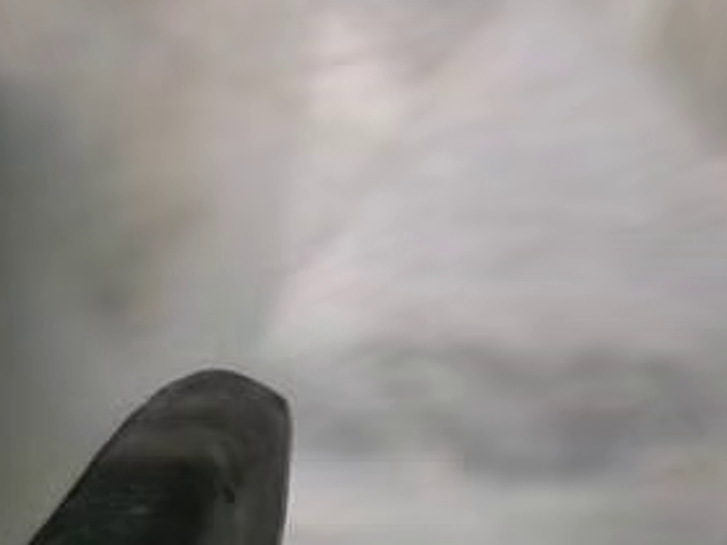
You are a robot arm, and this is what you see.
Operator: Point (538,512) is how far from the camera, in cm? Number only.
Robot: 63.6
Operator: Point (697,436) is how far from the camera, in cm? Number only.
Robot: 63.4
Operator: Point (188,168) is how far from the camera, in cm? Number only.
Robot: 77.1
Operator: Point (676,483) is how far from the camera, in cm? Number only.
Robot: 63.0
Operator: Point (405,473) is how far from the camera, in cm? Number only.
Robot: 65.2
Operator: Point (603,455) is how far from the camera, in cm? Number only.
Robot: 63.8
